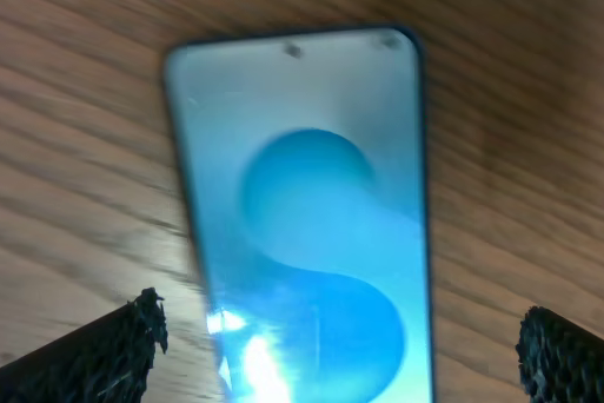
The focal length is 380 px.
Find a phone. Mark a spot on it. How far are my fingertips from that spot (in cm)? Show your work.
Where the fingertips would meet: at (336, 326), depth ≈ 9.5 cm
Phone: at (297, 106), depth ≈ 11.6 cm
Ahead = object depth - fingertip depth = 11.6 - 9.5 = 2.1 cm
Right of the fingertips ≈ -1.2 cm
Down from the fingertips ≈ -5.9 cm
Total distance = √(ahead² + right² + down²) = √(2.1² + (-1.2)² + (-5.9)²) = 6.4 cm
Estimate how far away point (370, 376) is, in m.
0.140
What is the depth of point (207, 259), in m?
0.125
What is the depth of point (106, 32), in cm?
11.0
